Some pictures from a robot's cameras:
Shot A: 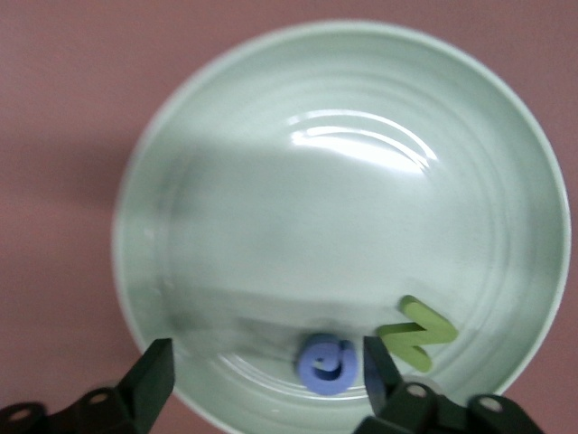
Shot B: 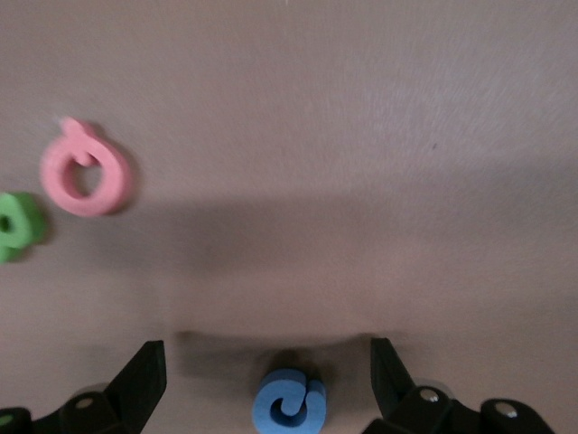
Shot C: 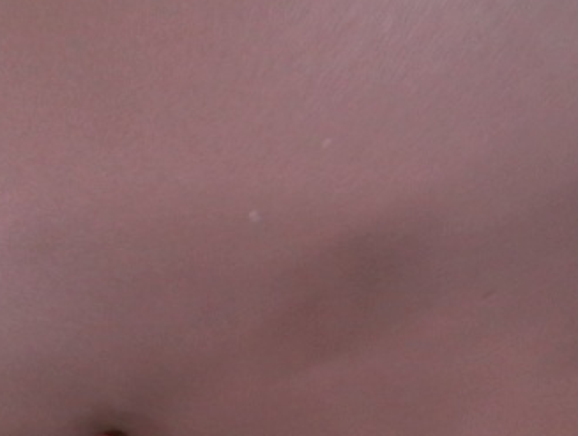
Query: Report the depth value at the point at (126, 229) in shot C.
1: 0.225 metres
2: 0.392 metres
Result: 1
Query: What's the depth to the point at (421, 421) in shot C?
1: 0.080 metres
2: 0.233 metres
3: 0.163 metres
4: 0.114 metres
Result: 2
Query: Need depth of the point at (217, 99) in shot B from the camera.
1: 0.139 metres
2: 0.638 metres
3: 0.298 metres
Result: 1
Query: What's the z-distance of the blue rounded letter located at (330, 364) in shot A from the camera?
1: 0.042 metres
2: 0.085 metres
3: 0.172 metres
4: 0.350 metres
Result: 3
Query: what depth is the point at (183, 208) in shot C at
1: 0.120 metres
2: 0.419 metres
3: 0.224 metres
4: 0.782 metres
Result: 3
